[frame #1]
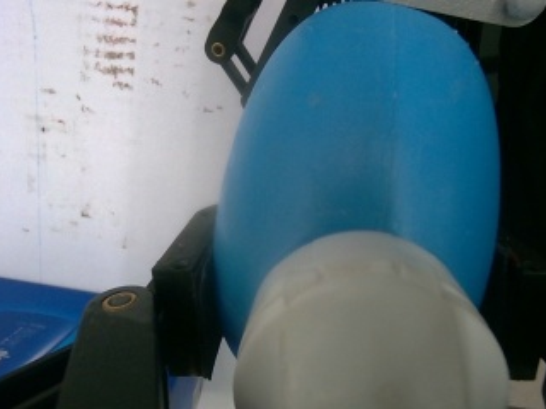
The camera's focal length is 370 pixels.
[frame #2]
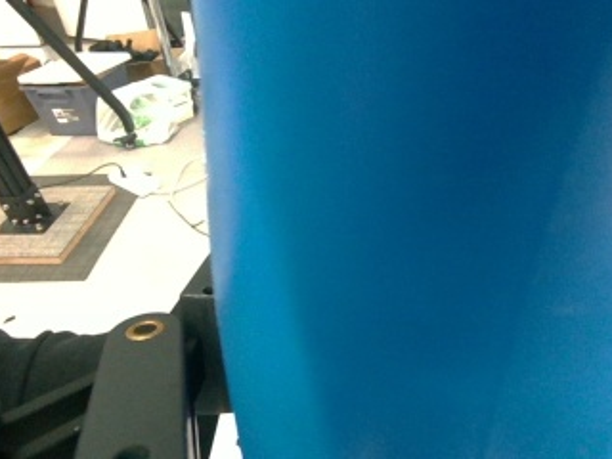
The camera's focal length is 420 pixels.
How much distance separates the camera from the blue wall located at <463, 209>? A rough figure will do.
44 millimetres
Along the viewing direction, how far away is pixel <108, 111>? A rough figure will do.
2188 millimetres
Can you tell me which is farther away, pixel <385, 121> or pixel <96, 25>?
pixel <96, 25>
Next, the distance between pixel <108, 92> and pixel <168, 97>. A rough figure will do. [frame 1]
48 millimetres
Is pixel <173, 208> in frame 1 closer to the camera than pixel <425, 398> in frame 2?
no
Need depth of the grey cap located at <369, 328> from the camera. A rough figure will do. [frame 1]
49 millimetres
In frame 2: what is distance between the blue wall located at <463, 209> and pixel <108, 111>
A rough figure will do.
2454 millimetres
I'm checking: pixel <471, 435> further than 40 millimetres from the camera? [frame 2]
yes
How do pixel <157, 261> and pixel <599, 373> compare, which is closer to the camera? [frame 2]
pixel <599, 373>
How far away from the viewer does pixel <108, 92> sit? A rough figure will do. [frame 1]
301 millimetres
